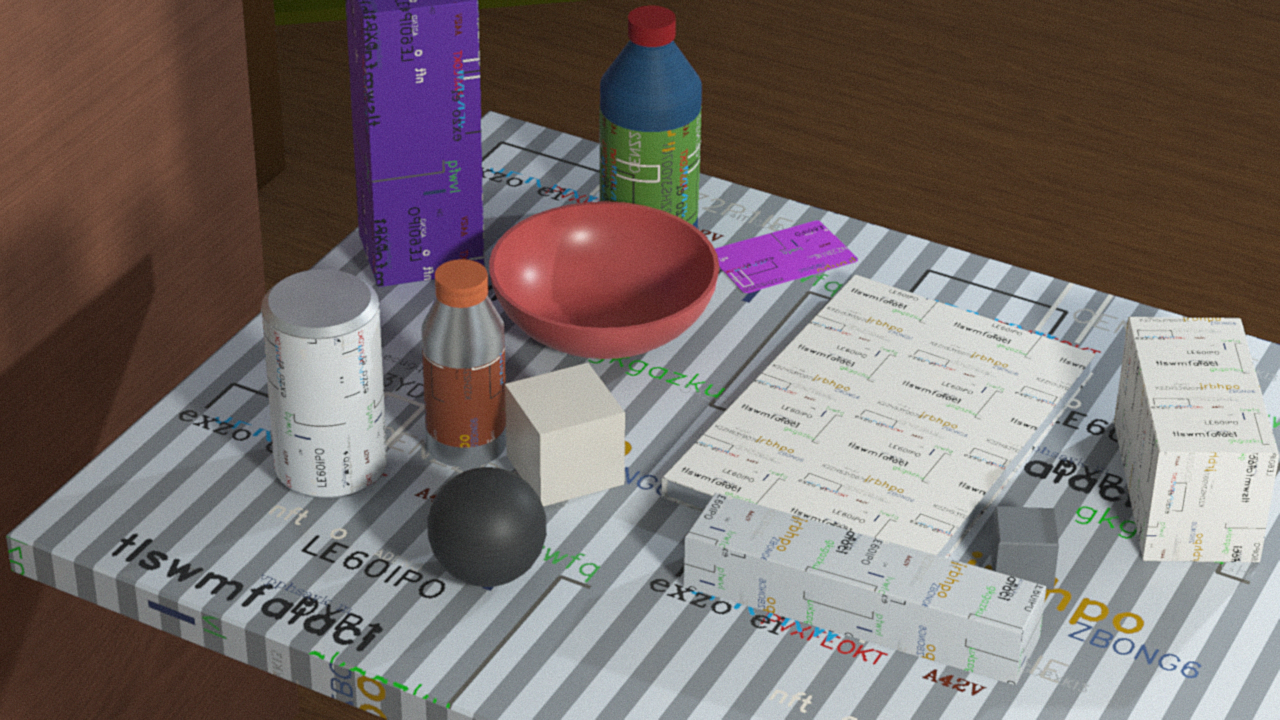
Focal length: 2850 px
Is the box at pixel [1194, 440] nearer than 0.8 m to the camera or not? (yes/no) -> no
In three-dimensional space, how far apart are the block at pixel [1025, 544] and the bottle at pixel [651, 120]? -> around 0.40 m
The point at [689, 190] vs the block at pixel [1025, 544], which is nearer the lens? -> the block at pixel [1025, 544]
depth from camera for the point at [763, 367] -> around 1.77 m
